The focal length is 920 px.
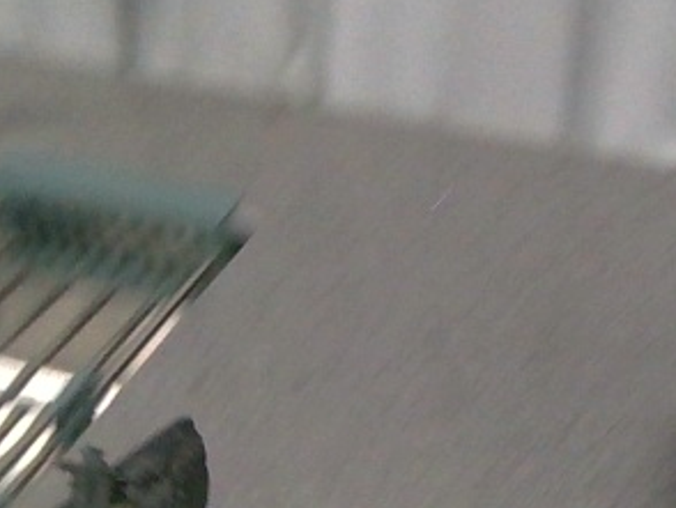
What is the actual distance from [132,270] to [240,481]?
287 millimetres

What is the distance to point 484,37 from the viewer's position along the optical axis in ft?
2.277

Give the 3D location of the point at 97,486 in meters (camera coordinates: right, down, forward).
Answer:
(-0.021, 0.021, 0.087)

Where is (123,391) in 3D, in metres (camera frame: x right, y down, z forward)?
(-0.109, 0.072, 0.499)

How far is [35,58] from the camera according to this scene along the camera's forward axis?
0.819 metres

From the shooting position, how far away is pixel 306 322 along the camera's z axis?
529 mm

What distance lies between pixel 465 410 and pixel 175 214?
0.283 meters

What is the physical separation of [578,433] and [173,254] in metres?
0.345

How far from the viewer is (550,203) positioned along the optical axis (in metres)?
0.617

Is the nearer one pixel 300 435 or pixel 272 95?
pixel 300 435

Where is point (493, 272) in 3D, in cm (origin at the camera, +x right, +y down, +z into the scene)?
(9.6, 1.1, 55.9)

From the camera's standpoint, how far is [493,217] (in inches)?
23.84

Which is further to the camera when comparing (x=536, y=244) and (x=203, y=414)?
(x=536, y=244)

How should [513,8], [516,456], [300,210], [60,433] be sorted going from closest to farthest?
[516,456] < [60,433] < [300,210] < [513,8]

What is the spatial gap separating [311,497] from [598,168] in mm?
348

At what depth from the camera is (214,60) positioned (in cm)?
80.9

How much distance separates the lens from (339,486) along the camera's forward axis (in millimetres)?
429

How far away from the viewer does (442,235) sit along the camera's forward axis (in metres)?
0.591

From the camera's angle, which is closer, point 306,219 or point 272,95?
point 306,219

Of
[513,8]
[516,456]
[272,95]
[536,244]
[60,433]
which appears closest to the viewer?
[516,456]

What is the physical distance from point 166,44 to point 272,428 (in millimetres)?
460

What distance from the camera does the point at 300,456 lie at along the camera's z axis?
1.462ft

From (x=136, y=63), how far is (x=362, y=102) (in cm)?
20.2
